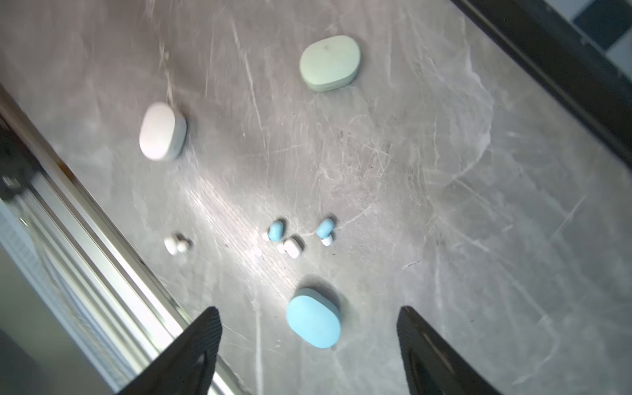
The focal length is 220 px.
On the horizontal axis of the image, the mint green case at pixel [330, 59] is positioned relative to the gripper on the right.
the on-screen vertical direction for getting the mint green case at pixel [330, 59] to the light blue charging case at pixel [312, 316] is down
